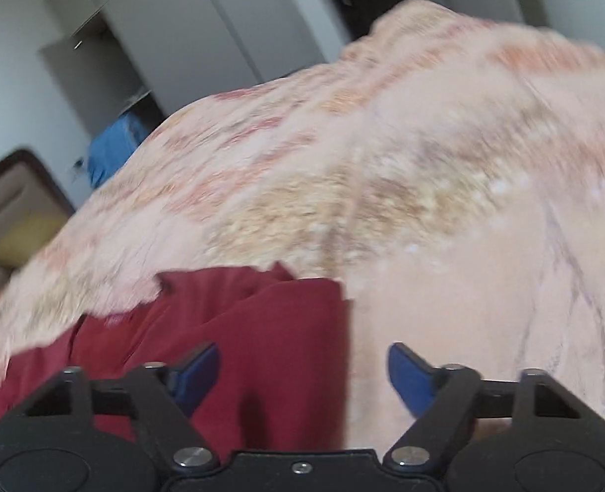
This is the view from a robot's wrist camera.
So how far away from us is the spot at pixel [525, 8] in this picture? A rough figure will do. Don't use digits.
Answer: One thousand six hundred forty-seven millimetres
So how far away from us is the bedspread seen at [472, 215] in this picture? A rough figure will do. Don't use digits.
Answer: Two hundred eleven millimetres
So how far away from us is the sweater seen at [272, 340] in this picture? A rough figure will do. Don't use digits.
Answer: One hundred eighty-seven millimetres
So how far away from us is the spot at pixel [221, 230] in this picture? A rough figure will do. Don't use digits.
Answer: Three hundred seventy-eight millimetres
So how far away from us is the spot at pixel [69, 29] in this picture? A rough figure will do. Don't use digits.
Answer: Two thousand three hundred eight millimetres
